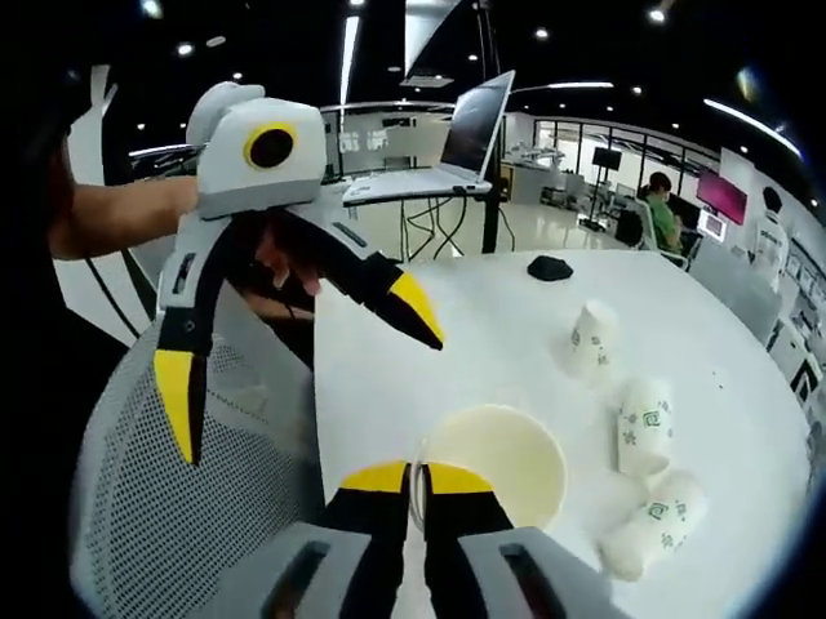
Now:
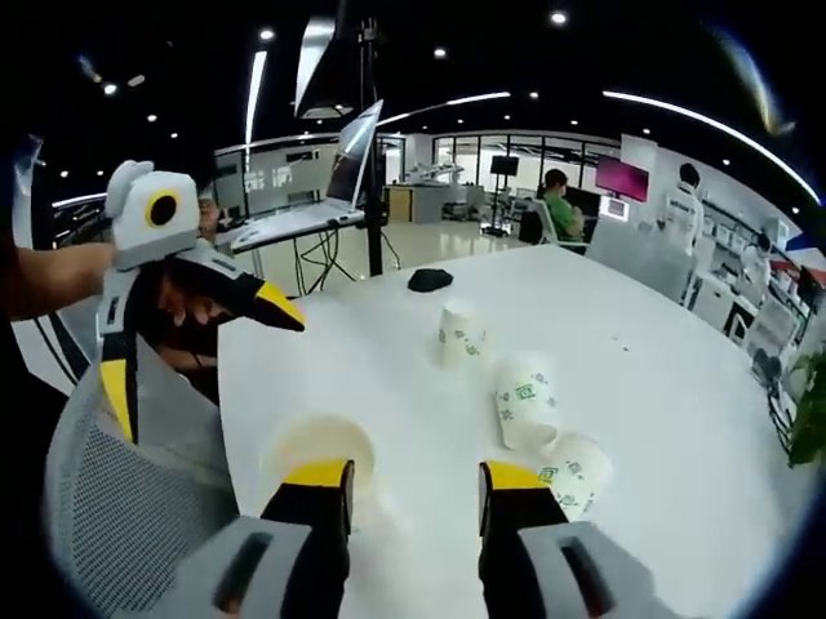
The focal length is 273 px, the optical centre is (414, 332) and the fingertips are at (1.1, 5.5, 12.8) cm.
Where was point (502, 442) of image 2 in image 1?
[616, 466]
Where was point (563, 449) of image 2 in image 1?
[673, 486]
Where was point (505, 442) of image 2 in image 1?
[619, 466]
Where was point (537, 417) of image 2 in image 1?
[657, 447]
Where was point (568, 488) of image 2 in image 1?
[672, 528]
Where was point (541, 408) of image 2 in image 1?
[661, 438]
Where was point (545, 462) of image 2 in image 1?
[647, 494]
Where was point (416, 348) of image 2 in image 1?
[539, 344]
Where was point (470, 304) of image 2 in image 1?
[611, 311]
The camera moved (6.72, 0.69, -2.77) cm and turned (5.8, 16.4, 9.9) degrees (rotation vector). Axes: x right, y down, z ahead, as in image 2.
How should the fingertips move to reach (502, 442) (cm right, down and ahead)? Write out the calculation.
In image 1: (616, 466)
Lens distortion: too large to triangulate
Estimated depth ≈ 25.8 cm
Right of the camera ≈ 9.2 cm
Down from the camera ≈ 11.6 cm
From the fingertips = (right, down, depth) − fingertips = (9.2, 11.6, 25.8) − (1.1, 5.5, 12.8) = (8.1, 6.1, 13.0) cm
Between the fingers? no
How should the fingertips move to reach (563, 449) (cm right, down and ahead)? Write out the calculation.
In image 1: (673, 486)
Lens distortion: too large to triangulate
Estimated depth ≈ 18.6 cm
Right of the camera ≈ 12.3 cm
Down from the camera ≈ 9.7 cm
From the fingertips = (right, down, depth) − fingertips = (12.3, 9.7, 18.6) − (1.1, 5.5, 12.8) = (11.2, 4.2, 5.8) cm
Between the fingers? no
